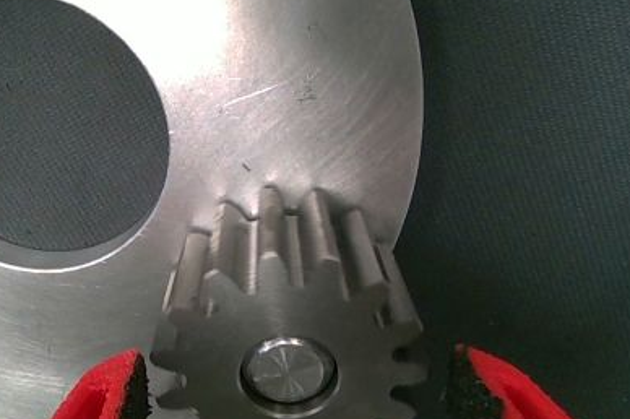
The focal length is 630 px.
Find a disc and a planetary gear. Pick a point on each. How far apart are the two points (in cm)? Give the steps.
Disc: pixel (255, 13), depth ≈ 9.8 cm
Planetary gear: pixel (289, 330), depth ≈ 8.9 cm
Gap in the image plane ≈ 4.8 cm
Depth gap = 9.8 - 8.9 = 0.9 cm
Straight-line distance = √(gap in the image plane² + depth gap²) = √(4.8² + 0.9²) = 4.9 cm
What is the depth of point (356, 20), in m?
0.099
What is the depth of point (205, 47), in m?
0.101
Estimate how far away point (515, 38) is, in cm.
10.5
